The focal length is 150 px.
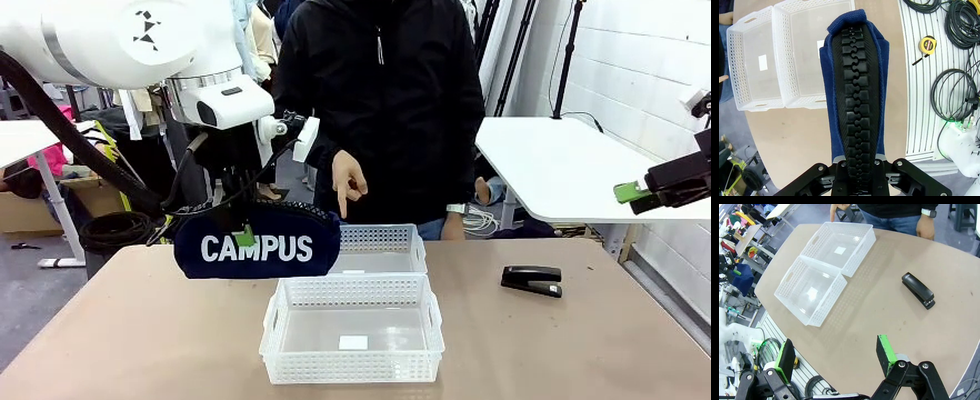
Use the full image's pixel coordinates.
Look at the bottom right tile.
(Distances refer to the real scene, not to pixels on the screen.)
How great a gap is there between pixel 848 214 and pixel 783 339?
1.776 meters

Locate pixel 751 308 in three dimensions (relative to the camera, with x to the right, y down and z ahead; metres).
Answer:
(-2.093, 0.077, 2.679)

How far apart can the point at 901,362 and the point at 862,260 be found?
490 millimetres

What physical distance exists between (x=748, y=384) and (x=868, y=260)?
0.525 metres

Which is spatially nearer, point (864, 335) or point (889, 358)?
point (889, 358)

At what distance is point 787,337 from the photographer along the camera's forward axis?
1.921 ft

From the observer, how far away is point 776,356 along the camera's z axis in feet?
2.560

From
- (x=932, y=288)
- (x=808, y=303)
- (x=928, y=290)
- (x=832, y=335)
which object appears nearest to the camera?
(x=928, y=290)

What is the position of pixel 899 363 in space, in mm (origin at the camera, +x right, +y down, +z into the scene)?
(36, 42, 96)

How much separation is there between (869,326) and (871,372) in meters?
0.136

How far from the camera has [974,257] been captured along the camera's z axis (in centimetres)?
34.4

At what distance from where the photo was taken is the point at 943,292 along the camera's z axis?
369 millimetres

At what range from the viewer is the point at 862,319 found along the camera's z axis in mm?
459

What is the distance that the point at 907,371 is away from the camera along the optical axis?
9.2 cm

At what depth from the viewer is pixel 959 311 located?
13.00 inches

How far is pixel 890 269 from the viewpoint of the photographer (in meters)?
0.475

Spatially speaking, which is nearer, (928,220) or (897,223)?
(928,220)

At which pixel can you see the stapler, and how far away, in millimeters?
(918, 290), 354 millimeters
